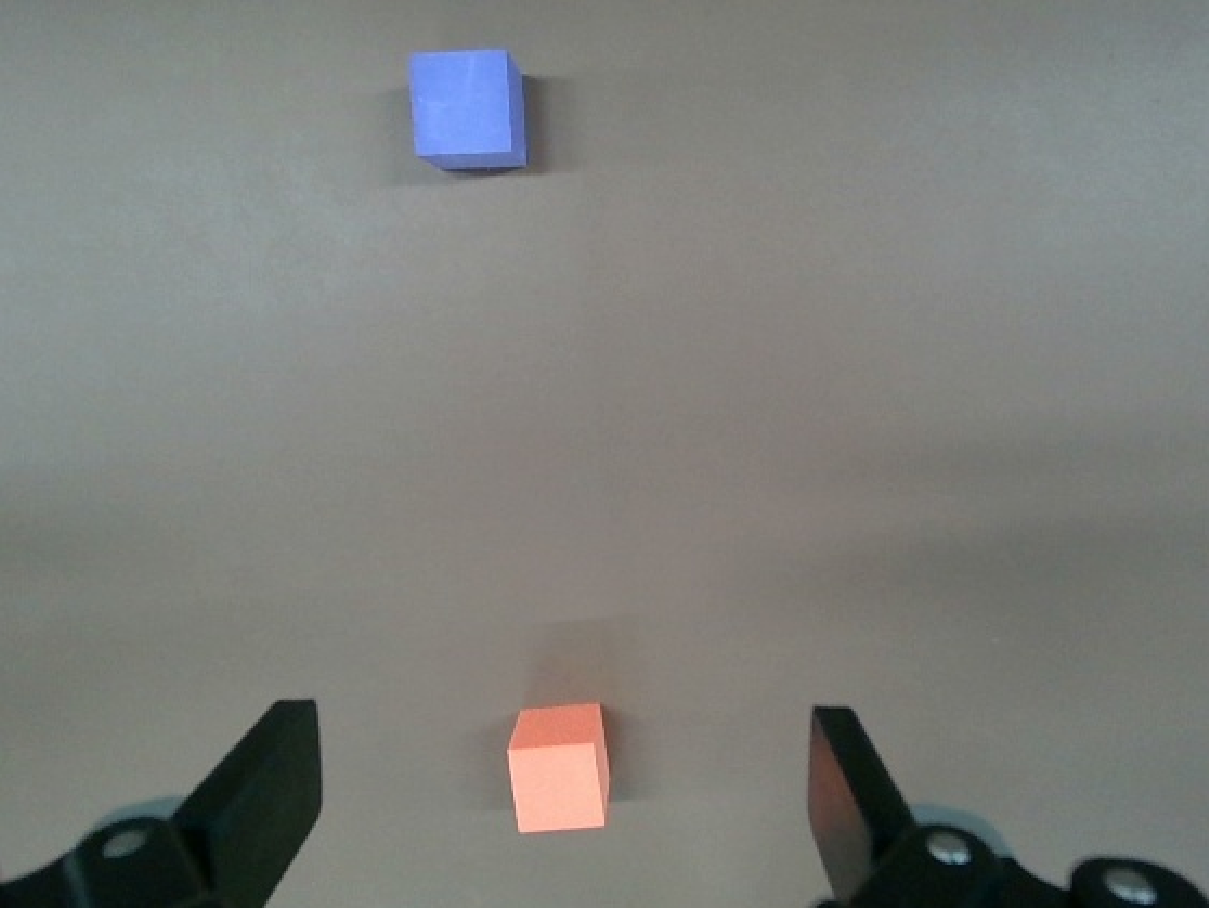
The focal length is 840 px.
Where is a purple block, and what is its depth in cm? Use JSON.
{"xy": [462, 109], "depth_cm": 50.5}
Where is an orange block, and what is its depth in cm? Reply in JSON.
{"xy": [557, 766], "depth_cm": 57.3}
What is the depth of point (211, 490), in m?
0.61
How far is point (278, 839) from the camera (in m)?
0.13
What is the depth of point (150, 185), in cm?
57.4
